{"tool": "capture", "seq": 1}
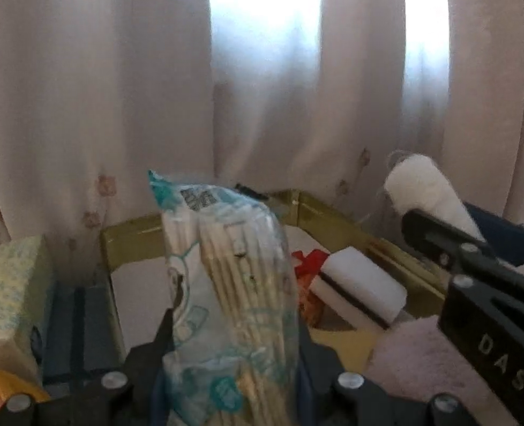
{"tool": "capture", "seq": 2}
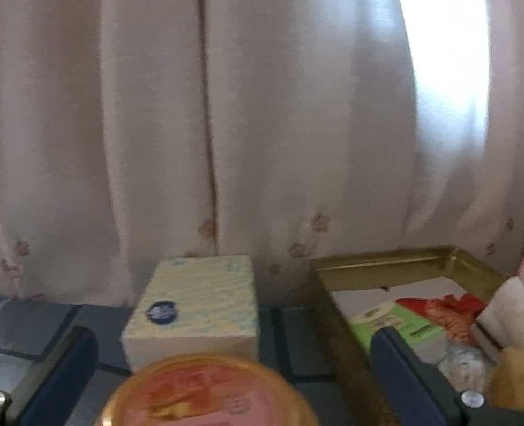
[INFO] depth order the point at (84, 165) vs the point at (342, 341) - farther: the point at (84, 165)
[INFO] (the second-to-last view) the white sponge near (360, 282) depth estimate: 182 mm
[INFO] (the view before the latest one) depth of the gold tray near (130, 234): 266 mm
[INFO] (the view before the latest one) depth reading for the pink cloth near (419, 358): 150 mm
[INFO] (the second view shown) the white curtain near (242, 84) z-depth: 261 mm
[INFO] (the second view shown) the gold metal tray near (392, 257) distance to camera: 334 mm
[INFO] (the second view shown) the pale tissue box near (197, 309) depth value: 222 mm
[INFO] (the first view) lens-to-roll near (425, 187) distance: 147 mm
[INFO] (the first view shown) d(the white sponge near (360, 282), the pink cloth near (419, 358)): 56 mm
